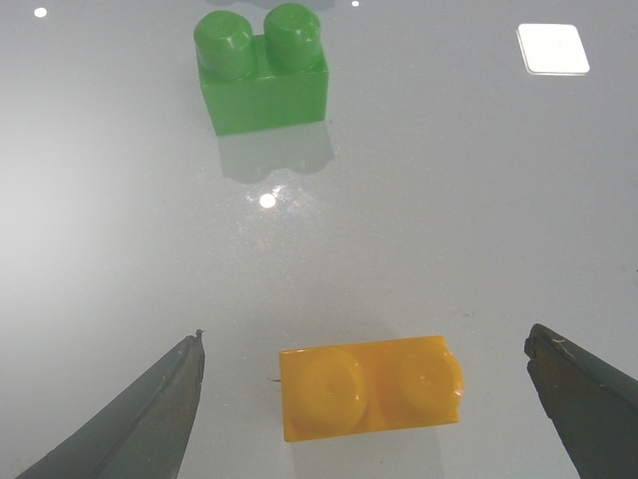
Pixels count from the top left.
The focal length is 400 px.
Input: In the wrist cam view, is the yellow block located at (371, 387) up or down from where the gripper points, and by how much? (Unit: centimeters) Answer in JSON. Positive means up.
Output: {"up_cm": -3.9}
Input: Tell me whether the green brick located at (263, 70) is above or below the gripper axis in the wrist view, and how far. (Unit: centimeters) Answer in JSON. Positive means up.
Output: {"up_cm": 4.6}
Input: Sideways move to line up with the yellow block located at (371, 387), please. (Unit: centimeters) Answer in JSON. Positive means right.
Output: {"right_cm": 0.9}
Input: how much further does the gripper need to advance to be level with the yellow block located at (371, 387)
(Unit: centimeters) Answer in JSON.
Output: {"answer_cm": 1.5}
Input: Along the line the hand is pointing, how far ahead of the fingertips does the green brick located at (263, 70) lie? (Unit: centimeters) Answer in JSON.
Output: {"answer_cm": 13.3}
